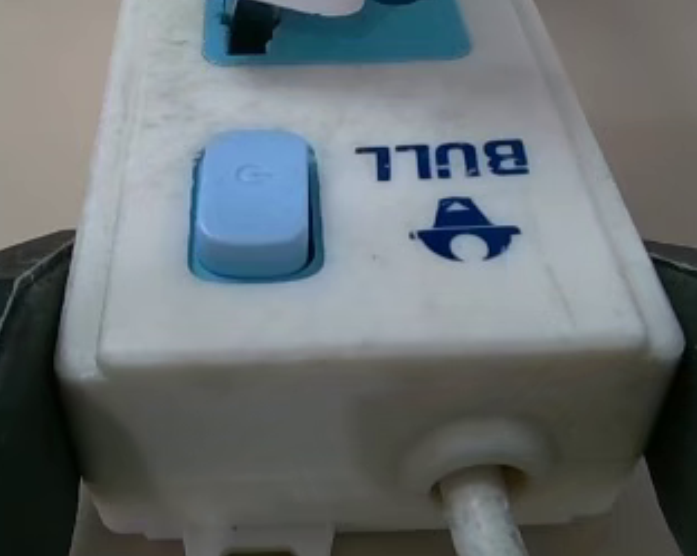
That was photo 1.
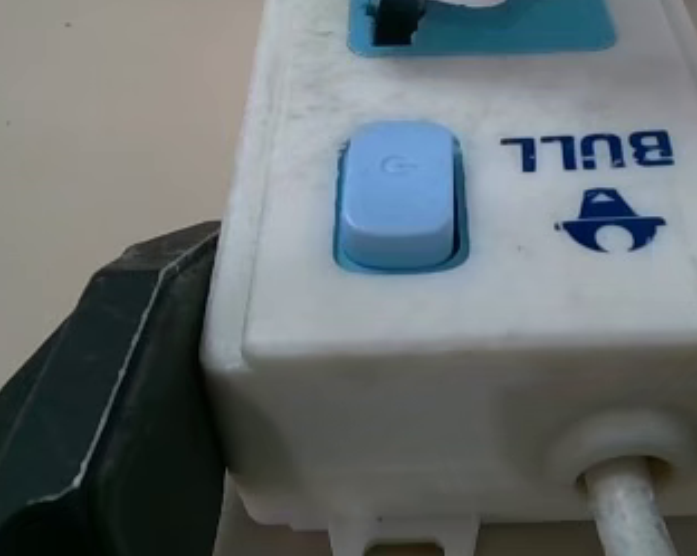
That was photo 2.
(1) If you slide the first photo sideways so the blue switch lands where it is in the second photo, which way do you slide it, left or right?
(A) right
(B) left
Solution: A
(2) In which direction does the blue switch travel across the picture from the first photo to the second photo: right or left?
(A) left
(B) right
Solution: B
